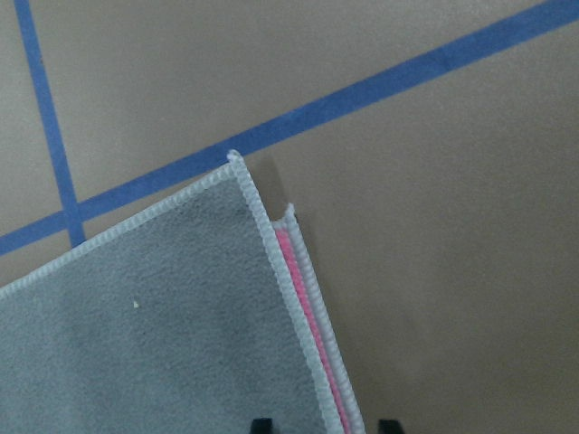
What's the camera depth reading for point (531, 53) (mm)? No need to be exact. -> 140
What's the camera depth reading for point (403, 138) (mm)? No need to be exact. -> 155
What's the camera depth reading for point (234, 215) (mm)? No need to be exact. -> 178
